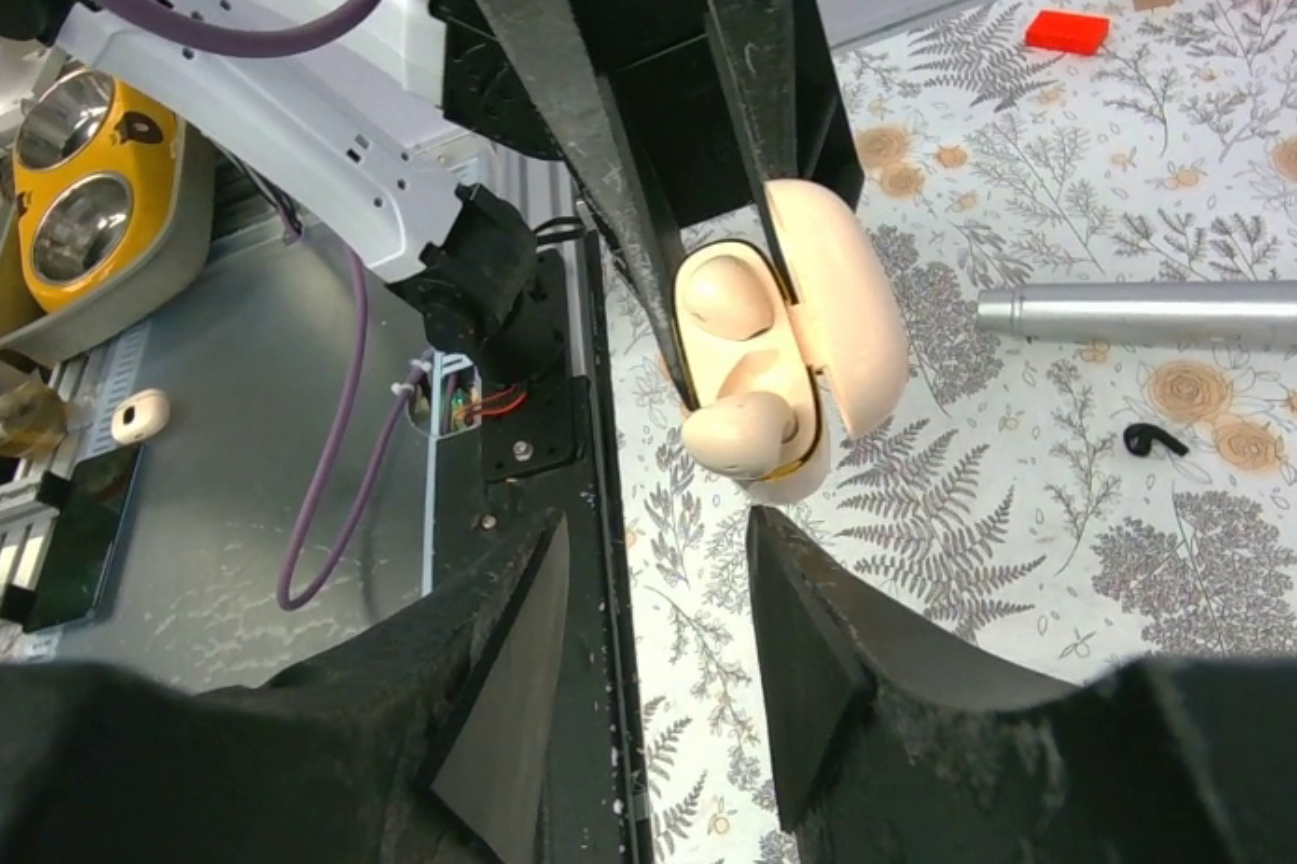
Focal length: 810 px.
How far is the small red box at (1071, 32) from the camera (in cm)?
56.1
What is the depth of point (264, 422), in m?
0.679
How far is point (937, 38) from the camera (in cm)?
64.0
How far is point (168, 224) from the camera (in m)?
0.763
